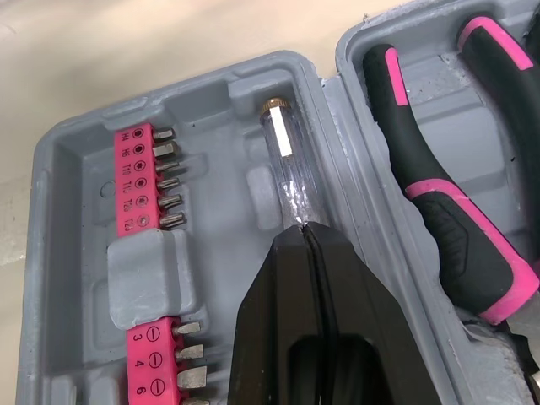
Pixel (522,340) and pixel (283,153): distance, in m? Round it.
Approximately 0.09 metres
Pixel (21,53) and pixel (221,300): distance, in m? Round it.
Approximately 0.19 metres
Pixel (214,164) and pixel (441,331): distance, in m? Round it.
Approximately 0.09 metres
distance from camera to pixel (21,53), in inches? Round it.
Approximately 8 inches
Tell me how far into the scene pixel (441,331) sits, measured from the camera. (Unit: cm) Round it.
Approximately 9 centimetres
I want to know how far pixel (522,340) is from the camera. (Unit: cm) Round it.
Approximately 9 centimetres
